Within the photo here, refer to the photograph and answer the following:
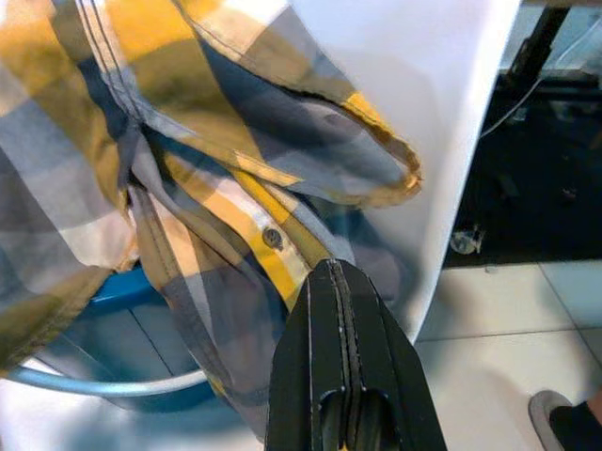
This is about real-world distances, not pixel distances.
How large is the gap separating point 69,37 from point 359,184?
0.145 meters

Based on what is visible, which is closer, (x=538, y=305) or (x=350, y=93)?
(x=350, y=93)

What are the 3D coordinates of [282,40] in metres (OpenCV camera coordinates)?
(-0.008, -0.080, 0.169)

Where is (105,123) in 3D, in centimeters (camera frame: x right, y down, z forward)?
(-9.2, -4.6, 17.9)

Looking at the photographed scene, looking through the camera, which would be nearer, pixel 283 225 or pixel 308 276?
pixel 308 276

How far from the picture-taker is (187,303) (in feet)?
0.564

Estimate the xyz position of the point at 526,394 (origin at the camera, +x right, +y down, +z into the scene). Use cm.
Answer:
(49.9, 38.3, 84.5)

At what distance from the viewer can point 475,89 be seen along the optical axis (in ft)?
0.868

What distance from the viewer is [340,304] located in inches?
3.35

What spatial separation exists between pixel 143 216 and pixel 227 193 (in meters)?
0.041

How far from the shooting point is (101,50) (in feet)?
0.539

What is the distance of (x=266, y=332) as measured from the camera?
0.173 m

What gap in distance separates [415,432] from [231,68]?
146mm

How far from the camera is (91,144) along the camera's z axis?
0.185 meters

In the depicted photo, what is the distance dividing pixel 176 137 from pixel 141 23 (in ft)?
0.160

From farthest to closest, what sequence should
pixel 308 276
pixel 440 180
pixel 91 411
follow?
pixel 91 411
pixel 440 180
pixel 308 276

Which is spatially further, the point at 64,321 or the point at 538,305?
the point at 538,305

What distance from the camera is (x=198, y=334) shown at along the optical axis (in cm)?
17.4

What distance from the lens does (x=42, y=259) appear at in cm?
18.6

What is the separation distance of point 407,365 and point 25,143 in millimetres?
194

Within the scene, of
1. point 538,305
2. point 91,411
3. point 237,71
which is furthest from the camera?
point 538,305

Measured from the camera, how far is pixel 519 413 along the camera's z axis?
2.686ft

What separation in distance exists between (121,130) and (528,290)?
1.126m
